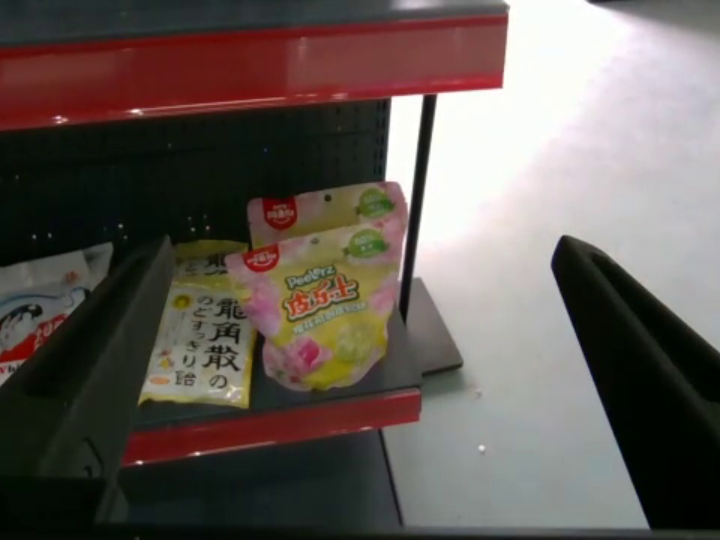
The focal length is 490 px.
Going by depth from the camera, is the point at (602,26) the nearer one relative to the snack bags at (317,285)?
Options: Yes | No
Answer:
No
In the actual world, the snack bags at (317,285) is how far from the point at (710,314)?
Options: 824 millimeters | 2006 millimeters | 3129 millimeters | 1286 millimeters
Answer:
1286 millimeters
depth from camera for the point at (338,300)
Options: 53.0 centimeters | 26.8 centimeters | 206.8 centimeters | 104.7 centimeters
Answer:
53.0 centimeters
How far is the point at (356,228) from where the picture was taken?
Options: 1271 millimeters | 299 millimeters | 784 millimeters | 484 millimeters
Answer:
484 millimeters
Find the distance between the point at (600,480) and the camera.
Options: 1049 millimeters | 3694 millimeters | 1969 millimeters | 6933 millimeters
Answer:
1049 millimeters
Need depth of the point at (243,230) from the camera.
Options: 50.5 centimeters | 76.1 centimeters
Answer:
76.1 centimeters
